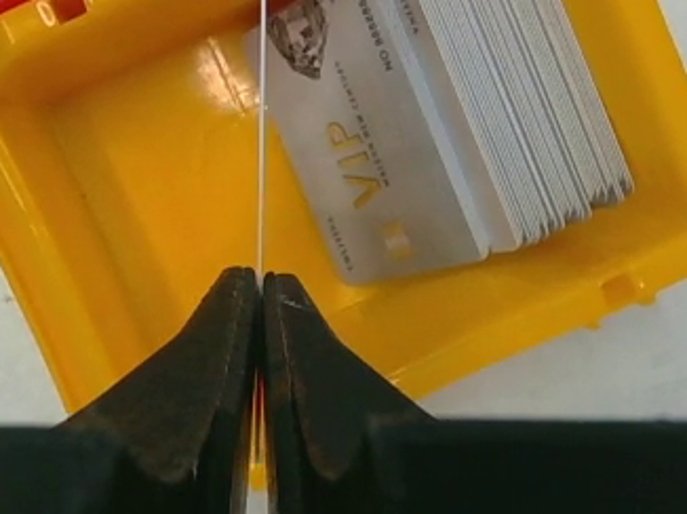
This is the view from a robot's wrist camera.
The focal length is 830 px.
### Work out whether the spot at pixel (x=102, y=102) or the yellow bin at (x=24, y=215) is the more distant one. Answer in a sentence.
Of the spot at pixel (x=102, y=102) and the yellow bin at (x=24, y=215), the camera is farther from the spot at pixel (x=102, y=102).

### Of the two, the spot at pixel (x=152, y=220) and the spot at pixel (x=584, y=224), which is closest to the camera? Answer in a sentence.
Of the spot at pixel (x=152, y=220) and the spot at pixel (x=584, y=224), the shallower in depth is the spot at pixel (x=584, y=224).

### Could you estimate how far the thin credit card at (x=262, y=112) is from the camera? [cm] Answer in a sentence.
Along the camera's viewing axis, the thin credit card at (x=262, y=112) is 25.2 cm out.

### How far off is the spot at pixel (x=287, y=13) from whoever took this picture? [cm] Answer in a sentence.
In camera coordinates, the spot at pixel (x=287, y=13) has a depth of 23.6 cm.

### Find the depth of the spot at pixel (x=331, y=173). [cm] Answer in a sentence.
Measured from the camera, the spot at pixel (x=331, y=173) is 24.9 cm away.

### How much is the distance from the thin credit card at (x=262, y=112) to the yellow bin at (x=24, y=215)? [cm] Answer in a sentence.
The distance from the thin credit card at (x=262, y=112) to the yellow bin at (x=24, y=215) is 7.8 cm.

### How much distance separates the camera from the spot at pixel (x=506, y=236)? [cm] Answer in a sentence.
The camera sees the spot at pixel (x=506, y=236) at a depth of 22.3 cm.

